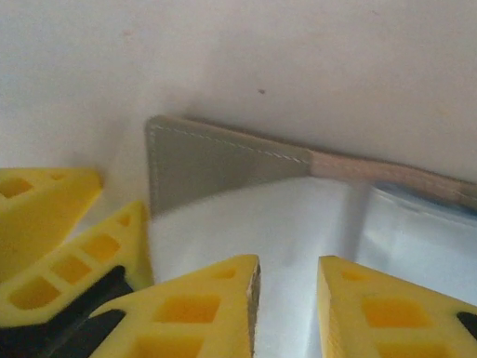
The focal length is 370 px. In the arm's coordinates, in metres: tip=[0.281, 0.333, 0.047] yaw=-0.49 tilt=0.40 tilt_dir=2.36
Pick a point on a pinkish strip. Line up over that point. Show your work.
Pinkish strip: pixel (378, 167)
Where the gripper would land: (325, 209)
Gap right in the picture ≈ 0.015 m
Gap up in the picture ≈ 0.018 m
Picture right, in the arm's axes = (cos(yaw), sin(yaw)) = (cos(-0.49), sin(-0.49)) = (0.882, -0.471)
Picture up, in the arm's axes = (-sin(yaw), cos(yaw)) = (0.471, 0.882)
Move = gap right × picture right + gap up × picture up = 0.015 × (0.882, -0.471) + 0.018 × (0.471, 0.882) = (0.022, 0.009) m
Target = tip + move = (0.281, 0.333) + (0.022, 0.009) = (0.303, 0.342) m
Length of the move = √(0.022² + 0.009²) = 0.024 m
Lined up to begin with (within 0.02 m)? 0.024 ≥ 0.02, so no
